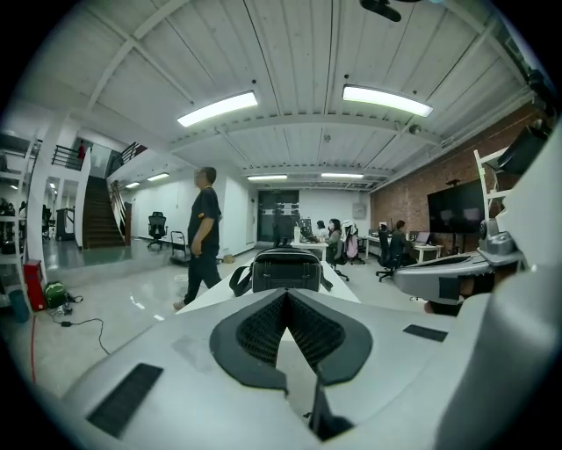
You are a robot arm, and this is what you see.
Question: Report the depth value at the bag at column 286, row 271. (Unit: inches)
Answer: Depth: 18 inches.

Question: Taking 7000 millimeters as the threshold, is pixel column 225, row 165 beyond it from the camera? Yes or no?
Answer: no

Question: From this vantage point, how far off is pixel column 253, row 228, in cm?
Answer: Estimated at 530 centimeters.

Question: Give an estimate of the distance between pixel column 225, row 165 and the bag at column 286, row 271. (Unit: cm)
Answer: About 389 centimeters.

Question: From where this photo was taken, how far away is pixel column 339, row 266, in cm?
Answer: I'd say 334 centimeters.

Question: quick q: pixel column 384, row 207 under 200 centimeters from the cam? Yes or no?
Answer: no

